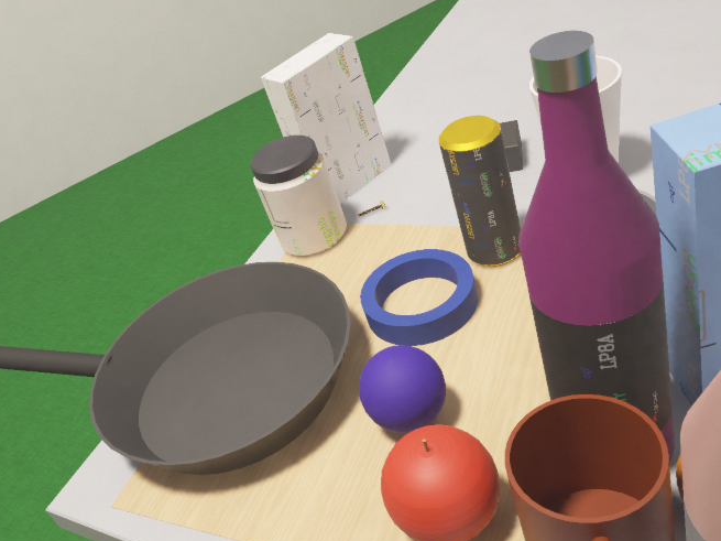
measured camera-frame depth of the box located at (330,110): 85.7 cm
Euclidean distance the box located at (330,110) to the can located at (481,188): 23.4 cm
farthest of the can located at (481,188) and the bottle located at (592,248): the can
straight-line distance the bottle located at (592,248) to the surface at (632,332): 6.4 cm
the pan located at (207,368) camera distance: 74.6 cm
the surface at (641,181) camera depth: 79.1 cm
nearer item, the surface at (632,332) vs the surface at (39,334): the surface at (632,332)
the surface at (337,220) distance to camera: 83.8 cm
